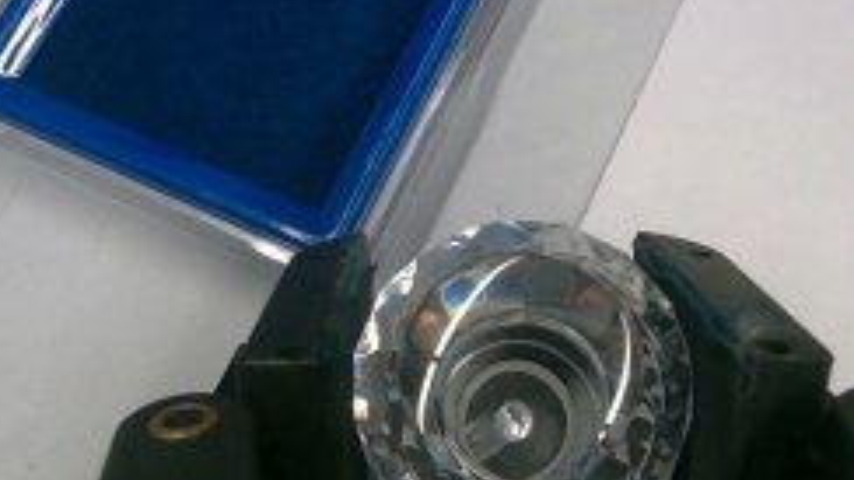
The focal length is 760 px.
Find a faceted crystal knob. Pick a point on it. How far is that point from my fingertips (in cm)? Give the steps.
Where the fingertips would meet: at (496, 314), depth ≈ 10.8 cm
Faceted crystal knob: at (519, 355), depth ≈ 9.2 cm
Ahead = object depth - fingertip depth = 9.2 - 10.8 = -1.6 cm
Right of the fingertips ≈ 0.2 cm
Down from the fingertips ≈ 0.6 cm
Total distance = sqrt(ahead^2 + right^2 + down^2) = sqrt((-1.6)^2 + 0.2^2 + 0.6^2) = 1.7 cm
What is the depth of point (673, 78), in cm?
15.4
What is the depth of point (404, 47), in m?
0.14
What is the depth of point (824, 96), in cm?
15.2
